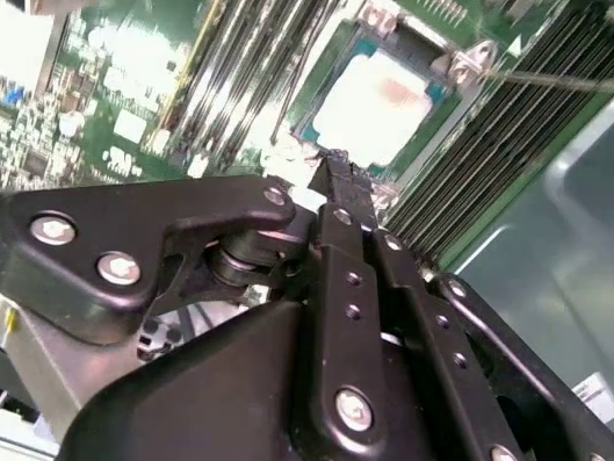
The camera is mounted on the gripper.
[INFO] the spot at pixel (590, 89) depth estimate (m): 0.20
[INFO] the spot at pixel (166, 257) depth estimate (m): 0.10
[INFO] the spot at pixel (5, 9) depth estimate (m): 0.19
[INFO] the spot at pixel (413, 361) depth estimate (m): 0.09
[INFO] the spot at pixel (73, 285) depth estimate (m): 0.06
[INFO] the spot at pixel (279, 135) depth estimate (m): 0.22
